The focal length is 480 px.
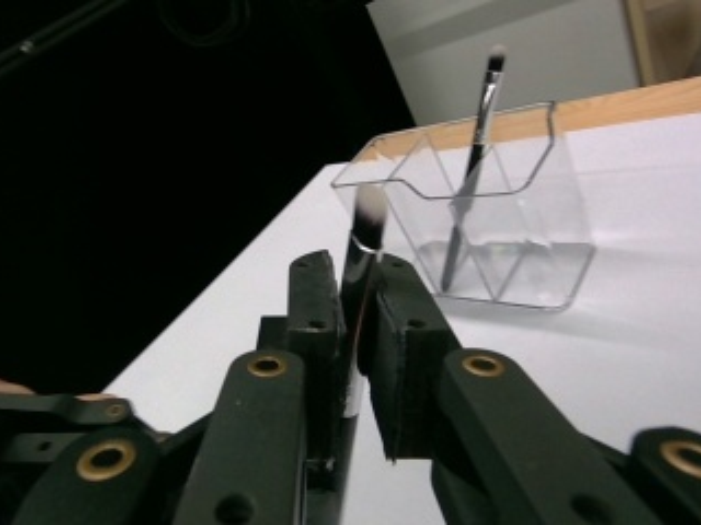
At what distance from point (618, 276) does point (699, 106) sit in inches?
8.53

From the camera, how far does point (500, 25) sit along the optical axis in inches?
54.40

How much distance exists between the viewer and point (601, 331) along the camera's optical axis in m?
0.26

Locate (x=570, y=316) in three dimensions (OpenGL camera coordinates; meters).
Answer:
(0.122, -0.030, -0.277)

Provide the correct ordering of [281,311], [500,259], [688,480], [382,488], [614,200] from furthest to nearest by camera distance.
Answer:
[281,311]
[614,200]
[500,259]
[382,488]
[688,480]

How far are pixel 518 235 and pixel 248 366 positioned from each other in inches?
8.42

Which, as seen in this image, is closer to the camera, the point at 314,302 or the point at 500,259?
the point at 314,302

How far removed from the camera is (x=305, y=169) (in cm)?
138.6

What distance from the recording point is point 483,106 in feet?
0.91

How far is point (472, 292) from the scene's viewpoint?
1.034ft

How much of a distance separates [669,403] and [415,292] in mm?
186

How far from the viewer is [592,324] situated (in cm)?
26.5

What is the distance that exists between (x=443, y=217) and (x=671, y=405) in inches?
5.35

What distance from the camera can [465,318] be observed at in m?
0.31

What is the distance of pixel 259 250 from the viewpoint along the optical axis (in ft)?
1.79

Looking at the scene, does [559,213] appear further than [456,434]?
Yes

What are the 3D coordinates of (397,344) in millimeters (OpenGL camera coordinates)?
(8, -14, -80)

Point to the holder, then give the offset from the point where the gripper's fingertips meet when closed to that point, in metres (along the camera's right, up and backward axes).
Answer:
[524, 252], offset (0.094, 0.012, -0.151)
